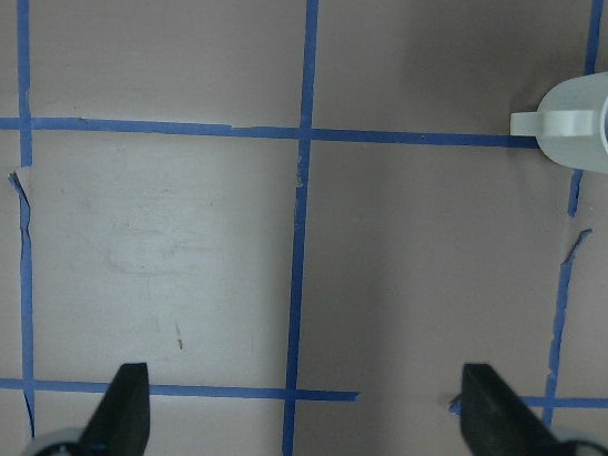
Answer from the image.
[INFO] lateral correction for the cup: Right
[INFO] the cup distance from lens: 362 millimeters
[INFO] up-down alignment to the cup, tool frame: 80 millimeters up
